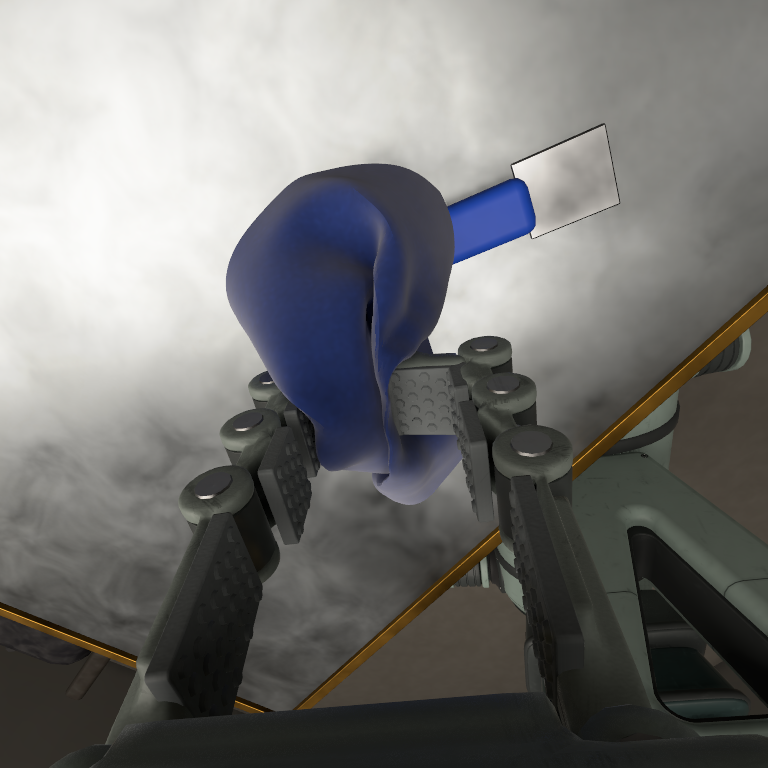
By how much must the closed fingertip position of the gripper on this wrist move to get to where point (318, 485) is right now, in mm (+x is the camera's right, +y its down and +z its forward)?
(-55, 85, 252)

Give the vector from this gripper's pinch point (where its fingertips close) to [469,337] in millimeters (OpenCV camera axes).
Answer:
(60, -33, 186)

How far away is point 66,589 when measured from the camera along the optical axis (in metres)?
0.471

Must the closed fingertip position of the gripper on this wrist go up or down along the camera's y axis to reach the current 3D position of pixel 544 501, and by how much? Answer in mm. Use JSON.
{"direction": "down", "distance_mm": 19}

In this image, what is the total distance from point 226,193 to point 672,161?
0.268m

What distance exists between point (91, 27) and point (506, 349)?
294 mm

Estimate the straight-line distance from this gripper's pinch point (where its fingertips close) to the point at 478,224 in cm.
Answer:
17.3

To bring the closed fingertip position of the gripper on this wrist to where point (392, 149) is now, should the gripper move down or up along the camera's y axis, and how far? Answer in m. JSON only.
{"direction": "up", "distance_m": 0.139}

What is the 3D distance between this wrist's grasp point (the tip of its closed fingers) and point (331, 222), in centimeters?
5.2

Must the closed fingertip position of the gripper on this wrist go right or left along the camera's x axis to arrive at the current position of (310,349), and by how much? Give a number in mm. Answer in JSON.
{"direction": "left", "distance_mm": 19}

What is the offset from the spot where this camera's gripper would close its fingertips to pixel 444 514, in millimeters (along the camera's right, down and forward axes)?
(52, 113, 263)

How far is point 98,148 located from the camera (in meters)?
0.285

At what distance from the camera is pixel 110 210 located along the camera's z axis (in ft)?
0.991

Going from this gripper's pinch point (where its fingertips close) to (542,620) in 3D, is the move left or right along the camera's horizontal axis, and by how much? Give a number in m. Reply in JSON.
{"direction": "right", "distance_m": 0.022}

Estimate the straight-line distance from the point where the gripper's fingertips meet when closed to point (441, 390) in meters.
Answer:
0.024

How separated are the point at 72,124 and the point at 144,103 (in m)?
0.046

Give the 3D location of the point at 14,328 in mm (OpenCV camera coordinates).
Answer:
(-264, -40, 342)

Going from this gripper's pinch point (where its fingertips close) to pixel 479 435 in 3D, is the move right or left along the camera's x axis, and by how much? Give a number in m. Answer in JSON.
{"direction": "right", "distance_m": 0.020}

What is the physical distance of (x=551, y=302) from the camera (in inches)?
12.70

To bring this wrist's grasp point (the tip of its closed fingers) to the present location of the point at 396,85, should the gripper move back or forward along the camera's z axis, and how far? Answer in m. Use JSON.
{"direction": "forward", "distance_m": 0.117}
